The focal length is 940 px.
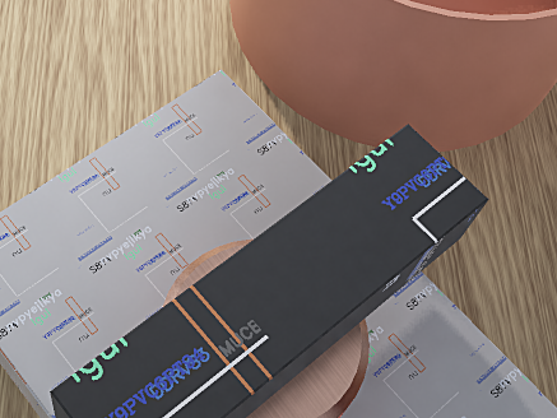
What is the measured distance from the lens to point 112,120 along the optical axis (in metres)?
0.49

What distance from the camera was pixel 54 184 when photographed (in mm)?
433

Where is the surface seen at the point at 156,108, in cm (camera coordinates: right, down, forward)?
(-6.5, -5.3, 49.8)

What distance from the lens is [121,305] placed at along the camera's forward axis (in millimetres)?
411

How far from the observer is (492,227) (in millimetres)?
495

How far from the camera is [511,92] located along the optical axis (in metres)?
0.47

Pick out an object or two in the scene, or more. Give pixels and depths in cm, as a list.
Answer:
- box (264, 314): 34.2 cm

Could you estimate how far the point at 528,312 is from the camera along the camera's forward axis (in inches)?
18.71

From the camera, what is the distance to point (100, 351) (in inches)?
15.76

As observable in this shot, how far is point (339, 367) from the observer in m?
0.38
